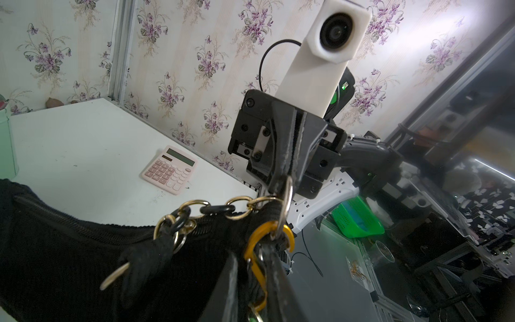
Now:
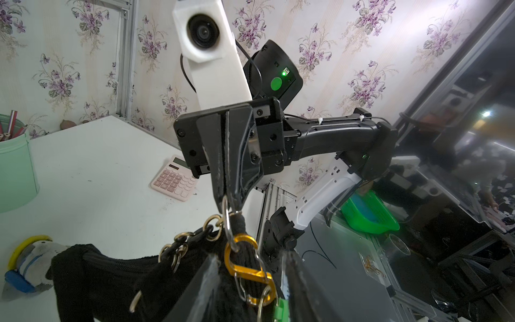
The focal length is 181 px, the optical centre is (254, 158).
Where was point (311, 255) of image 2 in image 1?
[299, 256]
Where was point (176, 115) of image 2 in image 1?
[173, 104]
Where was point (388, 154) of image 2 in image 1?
moved
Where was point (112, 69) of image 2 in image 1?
[107, 49]
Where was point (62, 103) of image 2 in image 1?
[49, 80]
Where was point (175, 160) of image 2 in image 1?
[168, 151]
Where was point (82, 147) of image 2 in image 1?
[69, 129]
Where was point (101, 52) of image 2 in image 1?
[96, 29]
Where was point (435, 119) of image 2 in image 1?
[430, 132]
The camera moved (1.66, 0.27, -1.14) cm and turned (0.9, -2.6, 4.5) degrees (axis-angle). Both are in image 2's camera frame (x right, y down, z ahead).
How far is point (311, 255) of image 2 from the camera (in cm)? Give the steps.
Match in image 1: (299, 256)
Lens distortion: small, but non-square pixels can throw off triangulation
Depth by eye ≈ 61.3 cm
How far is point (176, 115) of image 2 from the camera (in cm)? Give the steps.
Match in image 1: (173, 104)
Lens distortion: small
Corrected for the turn = (173, 104) rotated by (-0.9, 2.6, -4.5) degrees = (179, 114)
Shift in x = 179 - 176 = 3 px, too small to triangulate
Depth by eye ≈ 79.4 cm
